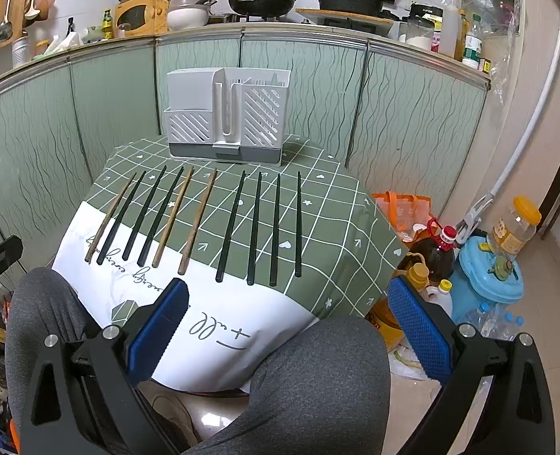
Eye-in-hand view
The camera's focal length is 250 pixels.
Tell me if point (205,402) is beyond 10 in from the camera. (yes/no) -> Yes.
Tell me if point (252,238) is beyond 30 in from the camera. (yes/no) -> No.
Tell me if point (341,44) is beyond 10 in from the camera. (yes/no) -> Yes.
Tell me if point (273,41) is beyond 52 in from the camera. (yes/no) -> No.
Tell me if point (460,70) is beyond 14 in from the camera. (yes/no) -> Yes.
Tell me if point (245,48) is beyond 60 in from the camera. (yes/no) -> No.
